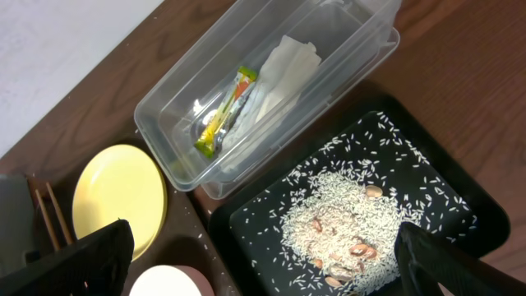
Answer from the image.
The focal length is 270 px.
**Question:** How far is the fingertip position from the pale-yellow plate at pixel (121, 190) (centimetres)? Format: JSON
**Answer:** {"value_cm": 41.1}

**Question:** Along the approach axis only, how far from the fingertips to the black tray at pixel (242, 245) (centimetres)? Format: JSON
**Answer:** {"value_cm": 19.7}

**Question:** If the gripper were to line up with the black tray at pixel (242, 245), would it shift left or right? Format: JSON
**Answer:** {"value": "left"}

